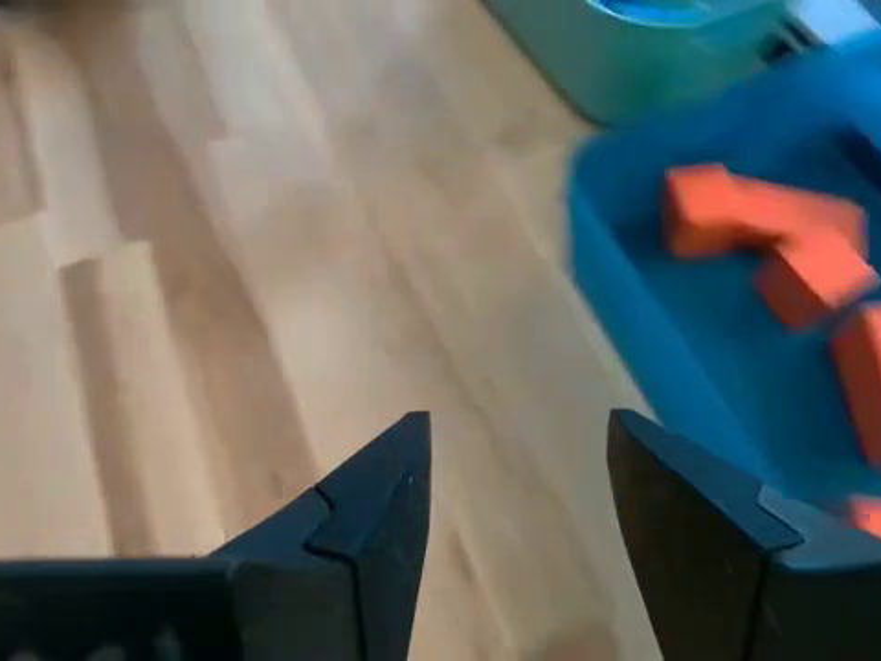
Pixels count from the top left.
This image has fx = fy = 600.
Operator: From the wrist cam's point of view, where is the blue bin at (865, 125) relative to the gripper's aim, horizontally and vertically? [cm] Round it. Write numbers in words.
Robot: nineteen centimetres to the right, five centimetres up
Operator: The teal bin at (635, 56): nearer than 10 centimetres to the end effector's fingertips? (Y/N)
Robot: N
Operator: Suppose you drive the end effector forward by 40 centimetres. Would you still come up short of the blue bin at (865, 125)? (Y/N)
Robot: N
